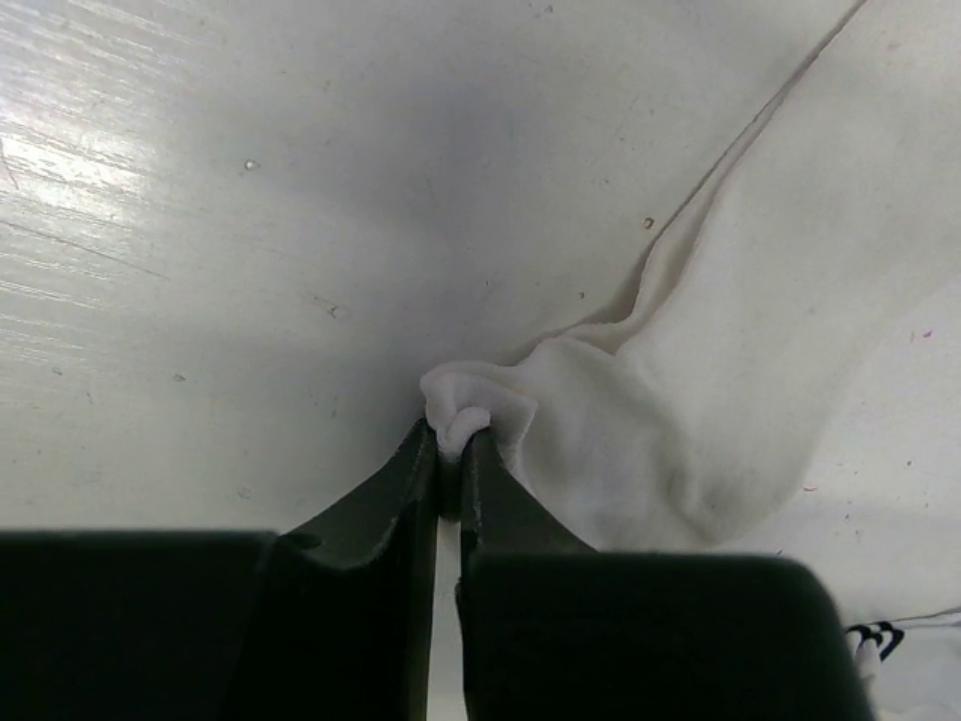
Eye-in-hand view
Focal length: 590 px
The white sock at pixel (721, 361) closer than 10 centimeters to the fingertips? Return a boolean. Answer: true
